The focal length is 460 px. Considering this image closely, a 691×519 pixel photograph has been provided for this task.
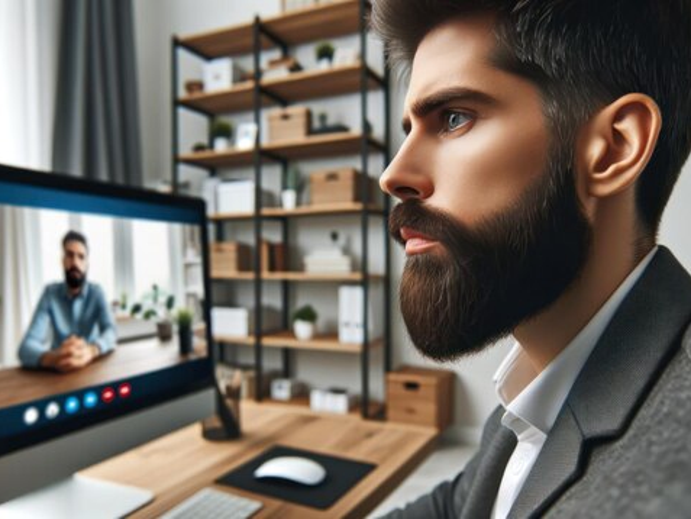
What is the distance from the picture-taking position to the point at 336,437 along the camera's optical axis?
109 centimetres

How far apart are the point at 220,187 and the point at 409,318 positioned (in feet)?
8.70

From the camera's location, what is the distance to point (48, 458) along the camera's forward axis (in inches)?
29.2

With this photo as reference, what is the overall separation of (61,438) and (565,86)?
2.89 feet

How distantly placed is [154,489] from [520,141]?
33.5 inches

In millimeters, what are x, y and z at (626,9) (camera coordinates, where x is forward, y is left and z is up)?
(506, -316, 281)

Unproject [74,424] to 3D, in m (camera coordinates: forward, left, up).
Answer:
(0.78, 0.44, -0.27)

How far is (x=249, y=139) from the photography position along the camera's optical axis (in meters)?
3.03

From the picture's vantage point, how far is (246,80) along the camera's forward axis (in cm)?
322

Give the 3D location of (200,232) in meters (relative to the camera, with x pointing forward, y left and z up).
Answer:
(1.08, 0.33, 0.06)

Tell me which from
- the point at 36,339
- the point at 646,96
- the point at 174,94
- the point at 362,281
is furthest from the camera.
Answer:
the point at 174,94

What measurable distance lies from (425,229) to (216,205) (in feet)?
8.93

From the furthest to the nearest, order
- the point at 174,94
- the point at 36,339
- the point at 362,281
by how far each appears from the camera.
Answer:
1. the point at 174,94
2. the point at 362,281
3. the point at 36,339

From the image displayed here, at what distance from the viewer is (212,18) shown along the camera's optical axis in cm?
343

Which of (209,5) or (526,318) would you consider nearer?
(526,318)

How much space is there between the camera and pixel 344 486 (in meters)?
0.84

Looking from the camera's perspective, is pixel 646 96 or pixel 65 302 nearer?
pixel 646 96

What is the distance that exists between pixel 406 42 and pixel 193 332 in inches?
28.4

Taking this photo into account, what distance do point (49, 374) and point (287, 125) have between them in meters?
2.33

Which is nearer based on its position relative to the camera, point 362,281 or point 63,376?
point 63,376

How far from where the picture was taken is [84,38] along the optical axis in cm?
293

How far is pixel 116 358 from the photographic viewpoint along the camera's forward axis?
34.1 inches

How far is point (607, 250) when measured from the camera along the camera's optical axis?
53cm
